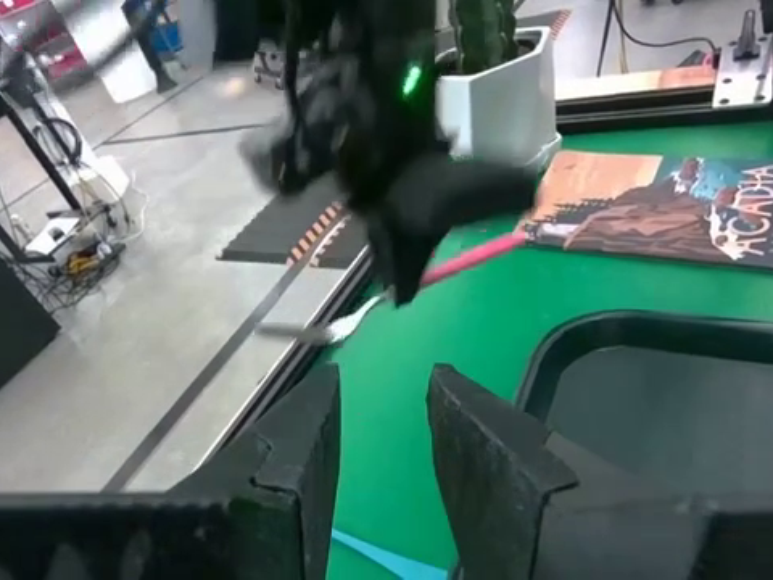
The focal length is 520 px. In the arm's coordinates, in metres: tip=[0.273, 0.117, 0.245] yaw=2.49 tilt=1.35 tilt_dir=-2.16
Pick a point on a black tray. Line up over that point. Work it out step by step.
Black tray: pixel (702, 400)
Going straight down, the gripper lands: below the image
Offset right in the image ≈ 0.168 m
Offset up in the image ≈ 0.159 m
Image right, in the arm's axes = (cos(yaw), sin(yaw)) = (cos(2.49), sin(2.49)) = (-0.795, 0.606)
Image up, in the arm's axes = (-sin(yaw), cos(yaw)) = (-0.606, -0.795)
Move = offset right · image right + offset up · image up = 0.168 · (-0.795, 0.606) + 0.159 · (-0.606, -0.795) = (-0.230, -0.025) m
New position = tip + move = (0.273, 0.117) + (-0.230, -0.025) = (0.043, 0.092) m
Length of the move = √((-0.230)² + (-0.025)²) = 0.231 m
Lined up to begin with (within 0.02 m)? 0.231 ≥ 0.02, so no
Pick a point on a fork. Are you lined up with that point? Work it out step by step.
Fork: pixel (329, 332)
Going straight down, the gripper lands: below the image
Offset right in the image ≈ -0.085 m
Offset up in the image ≈ 0.319 m
Image right, in the arm's axes = (cos(yaw), sin(yaw)) = (cos(2.49), sin(2.49)) = (-0.795, 0.606)
Image up, in the arm's axes = (-sin(yaw), cos(yaw)) = (-0.606, -0.795)
Move = offset right · image right + offset up · image up = -0.085 · (-0.795, 0.606) + 0.319 · (-0.606, -0.795) = (-0.126, -0.305) m
New position = tip + move = (0.273, 0.117) + (-0.126, -0.305) = (0.147, -0.188) m
Length of the move = √((-0.126)² + (-0.305)²) = 0.330 m
Lined up (within 0.02 m)? 0.330 ≥ 0.02, so no
